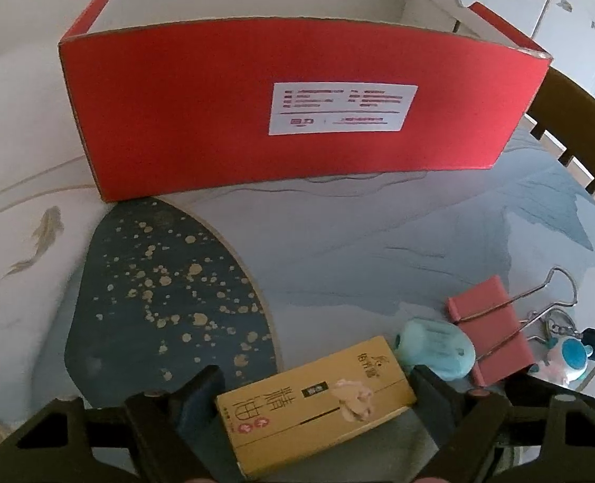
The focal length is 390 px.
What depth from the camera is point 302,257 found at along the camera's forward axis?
0.208 meters

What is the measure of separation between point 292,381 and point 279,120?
0.131 meters

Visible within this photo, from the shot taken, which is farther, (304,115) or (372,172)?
(372,172)

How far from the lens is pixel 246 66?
0.551 feet

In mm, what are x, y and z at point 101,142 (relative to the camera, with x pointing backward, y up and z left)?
(-180, 52, 100)

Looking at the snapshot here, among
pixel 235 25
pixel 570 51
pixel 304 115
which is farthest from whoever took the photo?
pixel 570 51

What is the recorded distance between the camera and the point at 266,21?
0.150 meters

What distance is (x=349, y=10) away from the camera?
34.6 cm

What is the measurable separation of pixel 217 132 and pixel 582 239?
269 mm

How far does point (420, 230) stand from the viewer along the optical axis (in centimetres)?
22.9

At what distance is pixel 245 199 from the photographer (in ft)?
0.755

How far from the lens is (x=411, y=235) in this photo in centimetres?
22.6

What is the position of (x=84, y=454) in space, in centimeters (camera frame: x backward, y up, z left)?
(-6.1, -4.0, 4.3)

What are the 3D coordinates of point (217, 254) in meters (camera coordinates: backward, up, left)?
(-0.204, -0.007, 0.042)

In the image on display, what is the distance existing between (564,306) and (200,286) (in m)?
0.217

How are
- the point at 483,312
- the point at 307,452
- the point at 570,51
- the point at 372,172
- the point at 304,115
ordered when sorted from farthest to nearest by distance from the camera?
the point at 570,51 → the point at 372,172 → the point at 304,115 → the point at 483,312 → the point at 307,452

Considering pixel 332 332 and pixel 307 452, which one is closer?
pixel 307 452

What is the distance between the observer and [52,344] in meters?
0.162

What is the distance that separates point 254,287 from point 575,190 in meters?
0.290

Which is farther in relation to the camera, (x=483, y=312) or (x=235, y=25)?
(x=483, y=312)

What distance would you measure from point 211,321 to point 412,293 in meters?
0.103

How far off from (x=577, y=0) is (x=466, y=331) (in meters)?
1.890

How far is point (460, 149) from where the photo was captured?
252 mm
